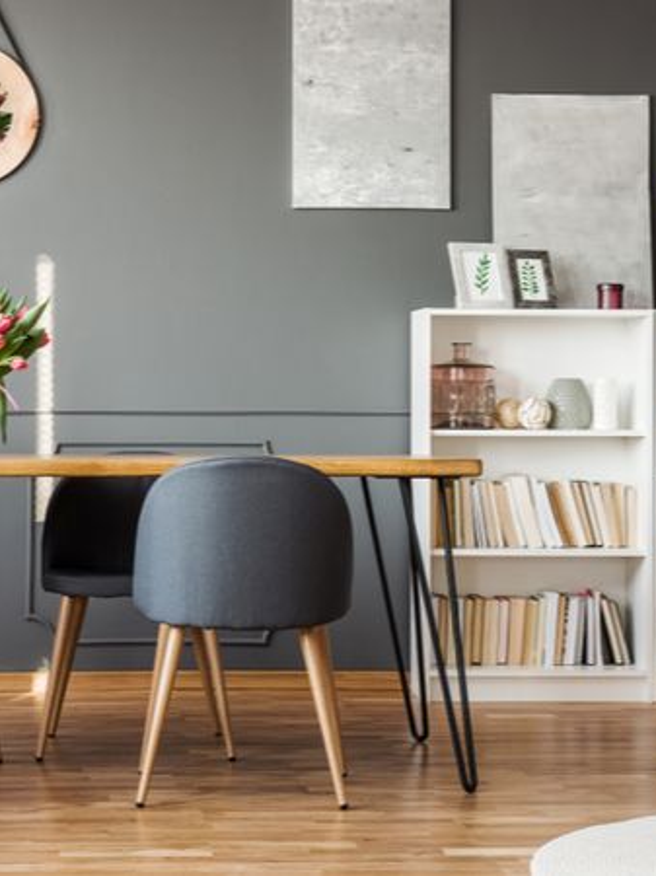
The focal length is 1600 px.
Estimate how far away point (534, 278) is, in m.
5.066
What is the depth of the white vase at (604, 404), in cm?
504.7
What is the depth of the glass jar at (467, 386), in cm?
502.3
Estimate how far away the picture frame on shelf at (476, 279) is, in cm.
504.3
